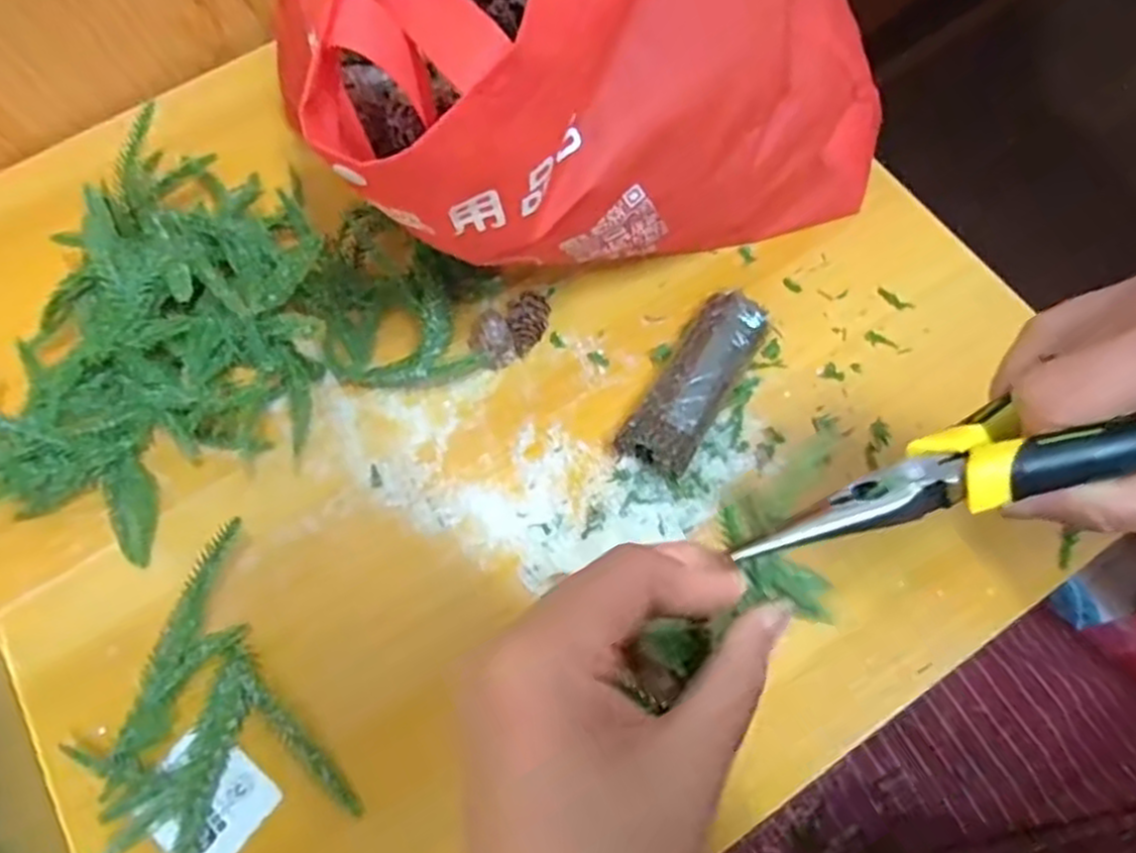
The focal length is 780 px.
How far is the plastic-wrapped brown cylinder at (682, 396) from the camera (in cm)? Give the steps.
Endpoints: (747, 296), (642, 463)
Actual size ≈ 10.6 cm
Size in the image = √((747 − 642)² + (463 − 296)²) = 197 px
Depth = focal length × actual size ÷ size in the image = 780 × 10.6 ÷ 197 = 42.0 cm
